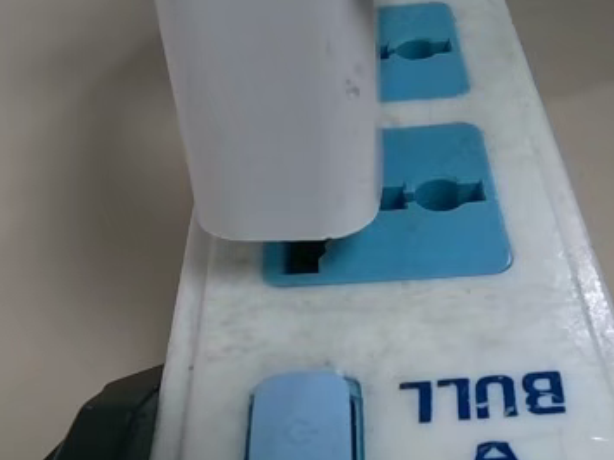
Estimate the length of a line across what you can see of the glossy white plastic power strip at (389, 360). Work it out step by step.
True size ≈ 5.5 cm
Edge pixels: (154, 442), (602, 286)
Apparent size = sqrt((602 - 154)^2 + (442 - 286)^2) = 474 px
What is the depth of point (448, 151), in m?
0.099
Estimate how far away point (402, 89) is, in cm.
11.0
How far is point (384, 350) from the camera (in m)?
0.079
